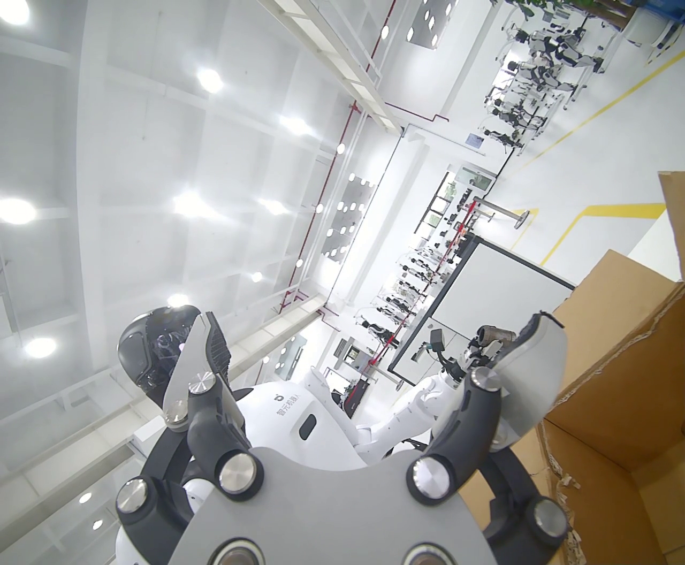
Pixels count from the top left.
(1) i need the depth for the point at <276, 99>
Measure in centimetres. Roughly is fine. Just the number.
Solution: 344
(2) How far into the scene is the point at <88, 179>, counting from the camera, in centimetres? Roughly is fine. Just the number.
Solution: 216
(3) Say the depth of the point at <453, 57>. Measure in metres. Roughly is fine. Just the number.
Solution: 4.51
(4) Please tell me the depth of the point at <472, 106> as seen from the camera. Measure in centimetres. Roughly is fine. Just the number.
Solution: 467
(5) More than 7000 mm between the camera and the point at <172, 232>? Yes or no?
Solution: no
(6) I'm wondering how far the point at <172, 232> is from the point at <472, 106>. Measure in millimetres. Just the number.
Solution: 5200
